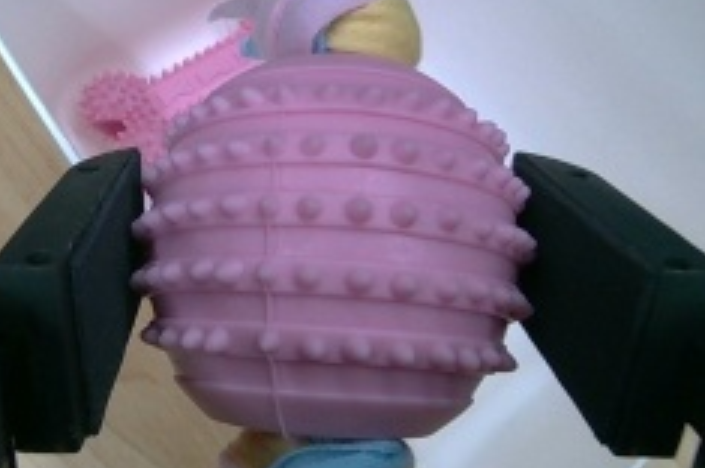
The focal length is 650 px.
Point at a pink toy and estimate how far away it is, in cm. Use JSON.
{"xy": [328, 226], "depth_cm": 7.3}
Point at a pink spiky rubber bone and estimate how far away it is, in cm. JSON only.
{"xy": [130, 103], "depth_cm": 27.8}
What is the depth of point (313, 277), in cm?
7.1
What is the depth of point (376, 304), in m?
0.072
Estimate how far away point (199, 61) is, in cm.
28.9
